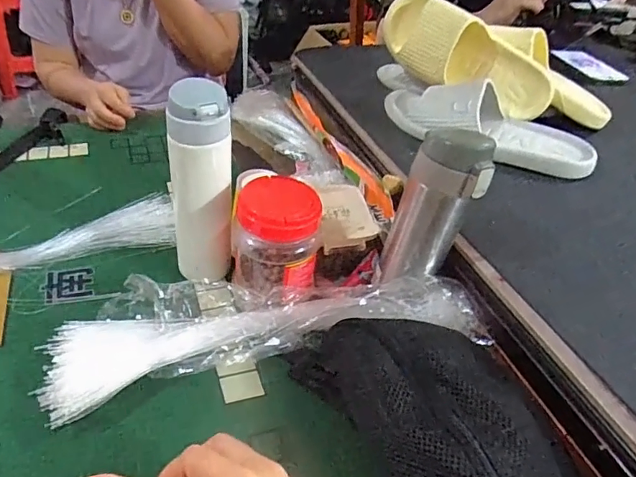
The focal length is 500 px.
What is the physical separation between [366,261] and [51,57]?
881mm

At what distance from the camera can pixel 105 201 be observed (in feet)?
2.304

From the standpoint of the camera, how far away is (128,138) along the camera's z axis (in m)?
0.847

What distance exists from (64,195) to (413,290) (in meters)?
0.514

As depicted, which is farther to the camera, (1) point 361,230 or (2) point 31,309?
(1) point 361,230

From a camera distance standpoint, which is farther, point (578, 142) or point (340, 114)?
point (340, 114)

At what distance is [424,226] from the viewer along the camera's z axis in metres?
0.500

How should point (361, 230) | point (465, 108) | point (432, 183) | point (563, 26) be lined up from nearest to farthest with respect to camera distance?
point (432, 183)
point (361, 230)
point (465, 108)
point (563, 26)

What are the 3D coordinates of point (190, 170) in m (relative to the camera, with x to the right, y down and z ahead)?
(-0.128, -0.069, 0.492)

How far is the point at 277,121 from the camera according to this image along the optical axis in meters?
0.922

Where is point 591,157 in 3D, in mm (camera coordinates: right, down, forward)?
(338, -101, 648)

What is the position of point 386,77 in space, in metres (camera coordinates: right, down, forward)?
(0.114, -0.269, 0.842)

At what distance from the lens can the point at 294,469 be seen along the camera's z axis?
0.427 meters

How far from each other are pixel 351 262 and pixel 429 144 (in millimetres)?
198

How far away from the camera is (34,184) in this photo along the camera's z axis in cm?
70.3

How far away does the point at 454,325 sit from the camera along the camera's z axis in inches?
19.38

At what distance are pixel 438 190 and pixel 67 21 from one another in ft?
2.963

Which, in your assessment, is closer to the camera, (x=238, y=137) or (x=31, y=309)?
(x=31, y=309)

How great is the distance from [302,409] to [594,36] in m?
1.094

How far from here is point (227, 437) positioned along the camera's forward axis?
332 mm

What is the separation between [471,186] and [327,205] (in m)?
0.229

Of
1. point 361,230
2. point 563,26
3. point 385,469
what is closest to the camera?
point 385,469

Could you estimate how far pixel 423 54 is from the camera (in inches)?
29.15
